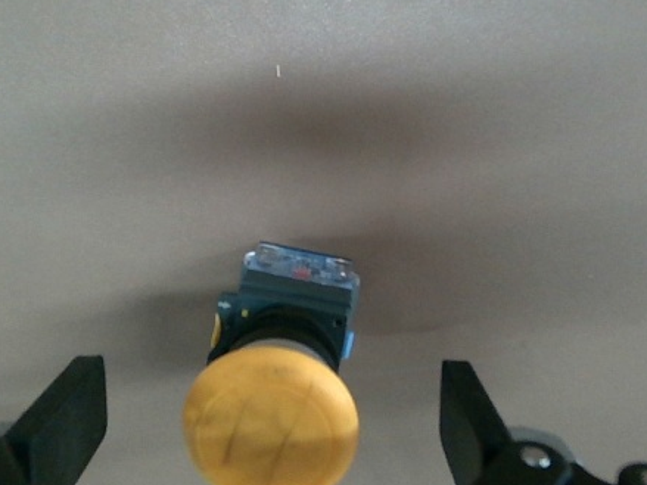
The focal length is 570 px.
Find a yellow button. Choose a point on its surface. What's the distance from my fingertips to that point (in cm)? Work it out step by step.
Where the fingertips would meet: pixel (278, 375), depth ≈ 16.4 cm
Yellow button: pixel (271, 416), depth ≈ 11.9 cm
Ahead = object depth − fingertip depth = 11.9 − 16.4 = -4.5 cm
Right of the fingertips ≈ 0.2 cm
Down from the fingertips ≈ -0.7 cm
Distance = √(ahead² + right² + down²) = √((-4.5)² + 0.2² + (-0.7)²) = 4.6 cm
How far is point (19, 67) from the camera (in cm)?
18.7
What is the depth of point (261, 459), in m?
0.12
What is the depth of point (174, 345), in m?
0.20
